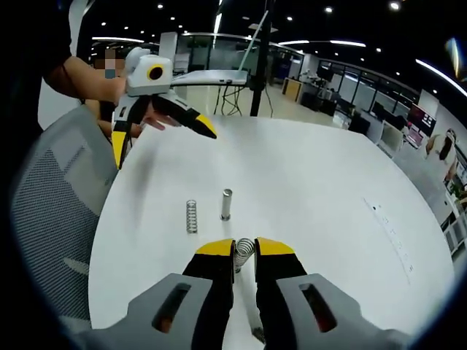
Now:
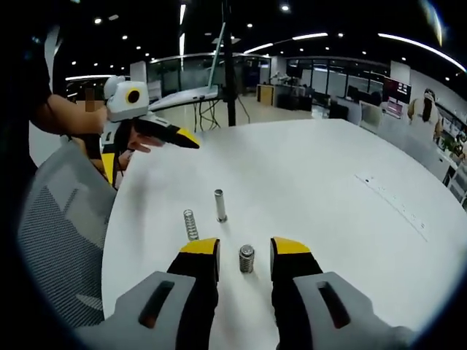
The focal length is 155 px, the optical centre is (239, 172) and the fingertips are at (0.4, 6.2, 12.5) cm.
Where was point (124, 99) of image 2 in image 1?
[145, 74]
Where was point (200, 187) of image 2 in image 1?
[209, 176]
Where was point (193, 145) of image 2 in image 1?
[210, 134]
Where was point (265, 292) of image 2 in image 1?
[250, 292]
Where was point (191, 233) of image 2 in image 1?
[191, 225]
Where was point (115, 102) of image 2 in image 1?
[135, 76]
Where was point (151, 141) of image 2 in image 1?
[167, 119]
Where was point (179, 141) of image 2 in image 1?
[197, 128]
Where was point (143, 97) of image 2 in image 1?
[166, 74]
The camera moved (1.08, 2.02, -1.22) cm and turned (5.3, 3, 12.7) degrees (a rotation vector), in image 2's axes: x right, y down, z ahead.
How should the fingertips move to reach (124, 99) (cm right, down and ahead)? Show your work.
In image 1: (145, 74)
Lens distortion: too large to triangulate
Estimated depth ≈ 17.5 cm
Right of the camera ≈ -18.4 cm
Down from the camera ≈ -11.6 cm
Offset = (right, down, depth) - fingertips = (-18.4, -11.6, 17.5) - (0.4, 6.2, 12.5) = (-18.8, -17.8, 5.0) cm
Would closing now pinch that exact spot? no
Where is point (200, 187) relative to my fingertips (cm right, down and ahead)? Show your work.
In image 1: (209, 176)
Lens distortion: small
Without the rotation = (209, 176) rotated by (-5.3, -3, -12.7) degrees = (204, 198)
Shift in y = 198 - 187 = 11 px
Pixels from centre = 198 - 172 = 26 px
Depth = (focal length · move down - pixels from centre · move ahead) / shift = (155 · 2.02 - 26 · (-1.22)) / 11 = (313.1 - (-31.72)) / 11 = 344.82 / 11 = 31.3 cm
Right of the camera ≈ -8.2 cm
Down from the camera ≈ 3.1 cm
Offset = (right, down, depth) - fingertips = (-8.2, 3.1, 31.3) - (0.4, 6.2, 12.5) = (-8.6, -3.1, 18.8) cm
Would closing now pinch that exact spot? no
